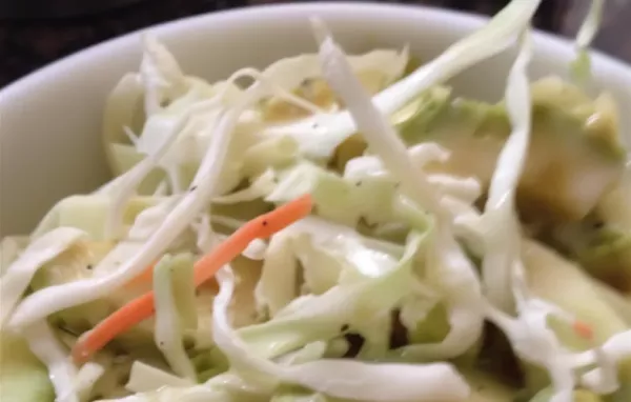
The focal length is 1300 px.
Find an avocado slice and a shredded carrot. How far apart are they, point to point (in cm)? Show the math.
Avocado slice: at (552, 152), depth ≈ 25.0 cm
Shredded carrot: at (200, 277), depth ≈ 23.5 cm
Gap across the image ≈ 7.1 cm
Depth gap = 25.0 - 23.5 = 1.5 cm
Straight-line distance = √(gap across the image² + depth gap²) = √(7.1² + 1.5²) = 7.3 cm
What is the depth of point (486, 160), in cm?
25.1
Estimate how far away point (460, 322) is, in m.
0.226
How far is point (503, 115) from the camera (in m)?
0.253
